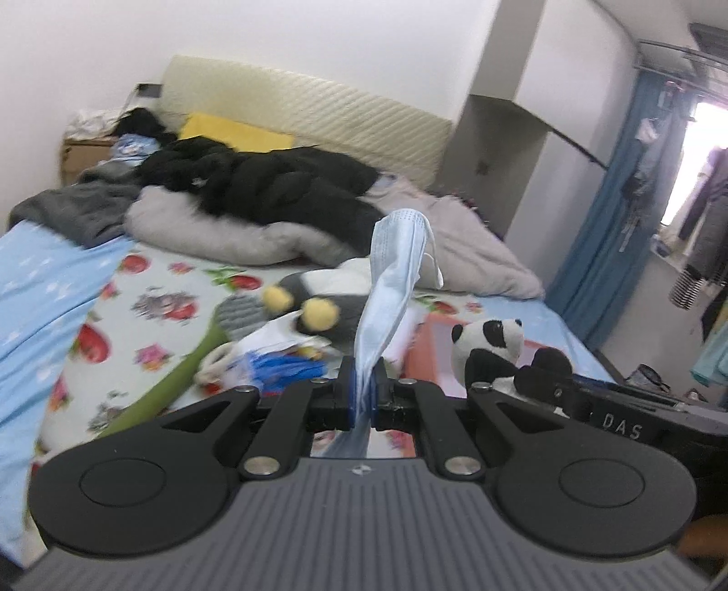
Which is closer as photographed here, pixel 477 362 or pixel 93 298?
pixel 477 362

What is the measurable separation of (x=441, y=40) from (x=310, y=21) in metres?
0.846

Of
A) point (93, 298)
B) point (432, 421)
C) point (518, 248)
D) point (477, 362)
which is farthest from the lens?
point (518, 248)

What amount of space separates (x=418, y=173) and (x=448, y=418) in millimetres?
2200

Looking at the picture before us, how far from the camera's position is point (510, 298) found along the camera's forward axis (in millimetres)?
1048

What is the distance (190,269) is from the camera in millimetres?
652

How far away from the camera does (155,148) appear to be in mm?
1398

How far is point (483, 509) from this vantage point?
0.045 meters

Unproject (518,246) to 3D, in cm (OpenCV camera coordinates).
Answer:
(104.2, -27.1, 211.3)

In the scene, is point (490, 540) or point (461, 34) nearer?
point (490, 540)

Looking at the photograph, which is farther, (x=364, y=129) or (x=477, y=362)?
(x=364, y=129)

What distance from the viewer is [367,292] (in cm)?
60.8

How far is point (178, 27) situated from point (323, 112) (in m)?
1.103

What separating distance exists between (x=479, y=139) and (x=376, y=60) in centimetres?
88.4

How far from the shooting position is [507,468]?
0.178ft

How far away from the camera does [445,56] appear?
1811mm

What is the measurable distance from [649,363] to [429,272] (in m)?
2.029

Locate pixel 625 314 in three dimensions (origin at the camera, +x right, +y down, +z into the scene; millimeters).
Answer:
(1908, 203, 1922)

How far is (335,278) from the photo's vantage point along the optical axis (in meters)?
0.603

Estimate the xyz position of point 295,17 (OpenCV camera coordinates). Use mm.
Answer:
(-401, -1587, 1516)

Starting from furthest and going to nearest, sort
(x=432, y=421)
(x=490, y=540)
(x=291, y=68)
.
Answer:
(x=291, y=68) → (x=432, y=421) → (x=490, y=540)

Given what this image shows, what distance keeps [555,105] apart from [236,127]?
73.56 inches

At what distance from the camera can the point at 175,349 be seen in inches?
18.52
